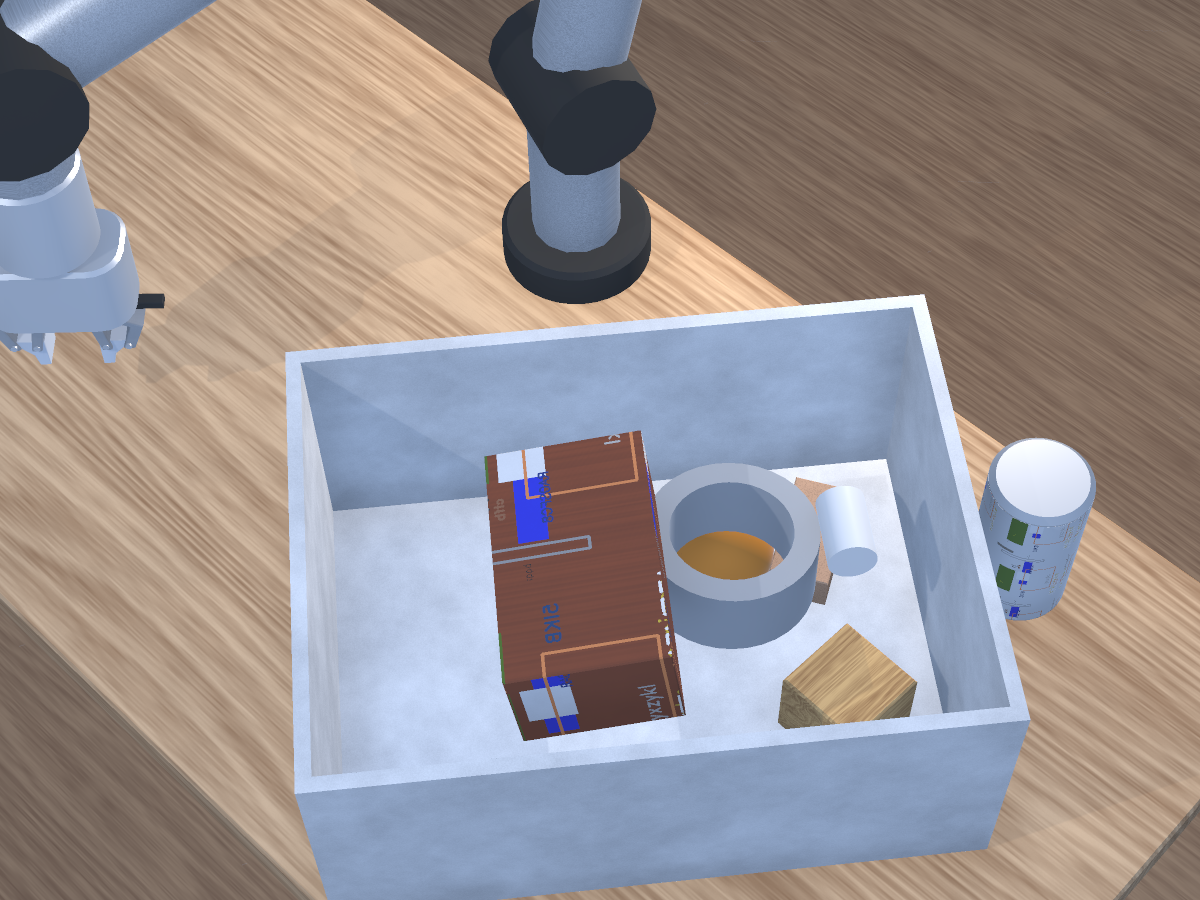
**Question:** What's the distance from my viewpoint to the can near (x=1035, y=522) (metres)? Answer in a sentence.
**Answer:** In camera coordinates, the can near (x=1035, y=522) has a depth of 1.26 m.

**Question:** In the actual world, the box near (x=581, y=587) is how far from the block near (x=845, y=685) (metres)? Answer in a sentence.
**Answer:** The 3D distance between the box near (x=581, y=587) and the block near (x=845, y=685) comes to 0.21 m.

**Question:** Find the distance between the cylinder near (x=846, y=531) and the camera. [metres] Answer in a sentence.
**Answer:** The camera sees the cylinder near (x=846, y=531) at a depth of 1.23 m.

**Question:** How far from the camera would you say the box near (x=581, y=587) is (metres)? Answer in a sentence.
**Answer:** The distance from the camera to the box near (x=581, y=587) comes out to 1.15 m.

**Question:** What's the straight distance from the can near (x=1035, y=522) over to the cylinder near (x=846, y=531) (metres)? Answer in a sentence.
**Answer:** Measured in 3D, the distance from the can near (x=1035, y=522) to the cylinder near (x=846, y=531) is 0.12 m.

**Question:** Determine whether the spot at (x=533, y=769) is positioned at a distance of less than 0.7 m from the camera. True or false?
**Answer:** False

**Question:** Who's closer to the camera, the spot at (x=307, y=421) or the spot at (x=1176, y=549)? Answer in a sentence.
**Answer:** Between the spot at (x=307, y=421) and the spot at (x=1176, y=549), the one closer to the camera is the spot at (x=307, y=421).

